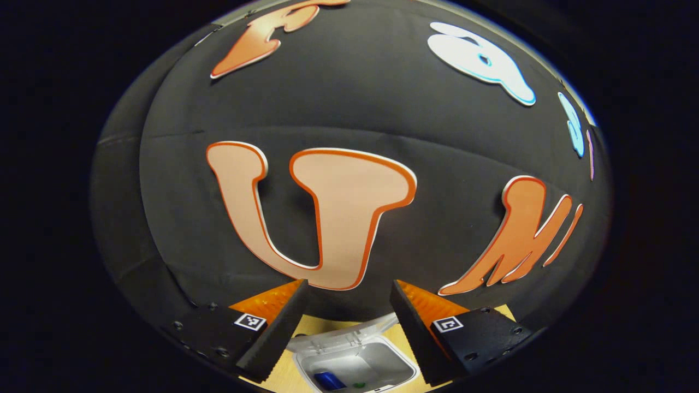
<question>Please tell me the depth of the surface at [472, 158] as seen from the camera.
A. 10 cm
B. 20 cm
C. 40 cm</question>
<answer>B</answer>
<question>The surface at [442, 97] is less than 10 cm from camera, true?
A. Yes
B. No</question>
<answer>B</answer>
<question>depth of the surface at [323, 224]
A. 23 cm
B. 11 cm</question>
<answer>A</answer>
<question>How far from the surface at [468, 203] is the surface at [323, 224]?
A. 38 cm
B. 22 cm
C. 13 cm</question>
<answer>B</answer>
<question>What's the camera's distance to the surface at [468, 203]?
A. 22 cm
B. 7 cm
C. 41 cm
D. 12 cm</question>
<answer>A</answer>
